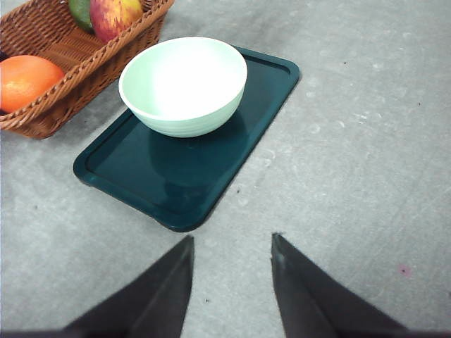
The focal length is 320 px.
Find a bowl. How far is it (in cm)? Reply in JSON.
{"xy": [182, 86], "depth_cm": 38.5}
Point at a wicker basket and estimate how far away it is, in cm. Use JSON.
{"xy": [39, 28], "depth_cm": 46.2}
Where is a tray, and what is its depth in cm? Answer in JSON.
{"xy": [173, 179], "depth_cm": 32.9}
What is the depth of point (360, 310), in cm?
7.4
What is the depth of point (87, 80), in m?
0.381
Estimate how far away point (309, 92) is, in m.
0.397
